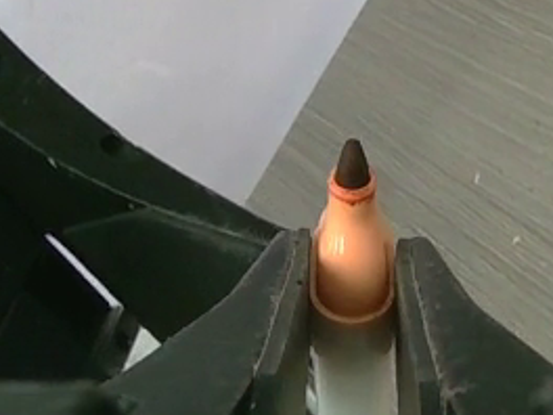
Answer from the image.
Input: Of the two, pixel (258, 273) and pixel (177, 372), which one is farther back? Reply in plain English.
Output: Pixel (258, 273) is deeper.
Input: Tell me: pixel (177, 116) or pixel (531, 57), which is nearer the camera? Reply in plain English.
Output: That would be pixel (531, 57).
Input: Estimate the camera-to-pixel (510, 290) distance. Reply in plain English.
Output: The depth is 465 mm.
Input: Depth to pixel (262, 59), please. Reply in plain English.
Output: It's about 737 mm away.
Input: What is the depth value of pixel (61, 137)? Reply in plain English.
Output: About 188 mm from the camera.
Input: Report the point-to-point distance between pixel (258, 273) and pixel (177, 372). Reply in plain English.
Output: ~37 mm
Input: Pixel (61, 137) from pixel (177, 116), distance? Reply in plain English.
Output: Approximately 549 mm.
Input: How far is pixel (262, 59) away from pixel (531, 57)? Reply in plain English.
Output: Roughly 289 mm in a straight line.
